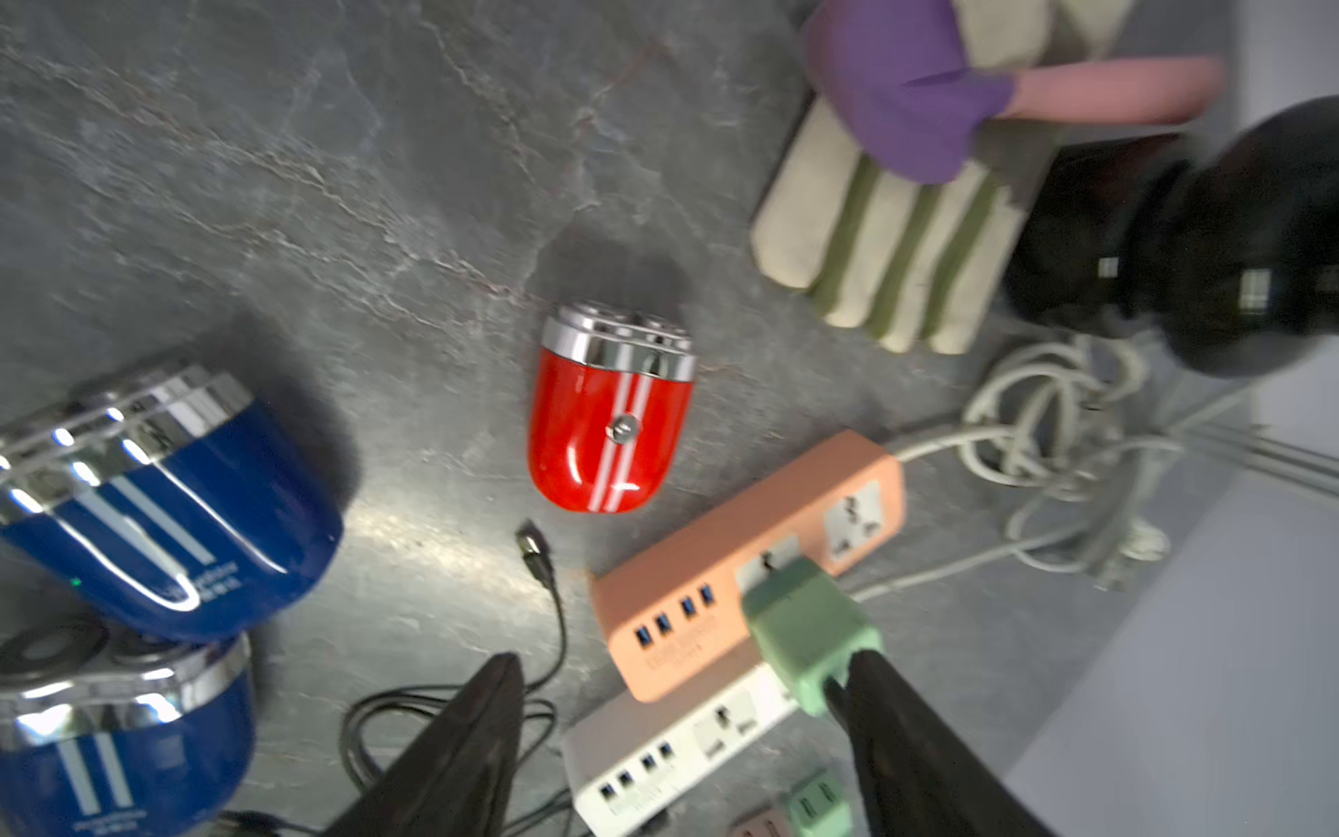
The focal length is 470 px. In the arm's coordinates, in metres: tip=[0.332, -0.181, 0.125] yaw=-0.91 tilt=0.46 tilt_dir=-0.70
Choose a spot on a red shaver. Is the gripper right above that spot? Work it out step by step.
Red shaver: pixel (609, 427)
Going straight down, the gripper lands at: (579, 496)
Error right in the image ≈ 0.011 m
Error up in the image ≈ 0.023 m
Image right, in the arm's axes = (cos(yaw), sin(yaw)) = (cos(-0.91), sin(-0.91)) = (0.614, -0.790)
Image up, in the arm's axes = (-sin(yaw), cos(yaw)) = (0.790, 0.614)
Move = error right * image right + error up * image up = 0.011 * (0.614, -0.790) + 0.023 * (0.790, 0.614) = (0.025, 0.005) m
New position = tip + move = (0.332, -0.181) + (0.025, 0.005) = (0.357, -0.176) m
Length of the move = sqrt(0.025^2 + 0.005^2) = 0.025 m
Lined up (within 0.02 m)? 0.025 >= 0.02, so no
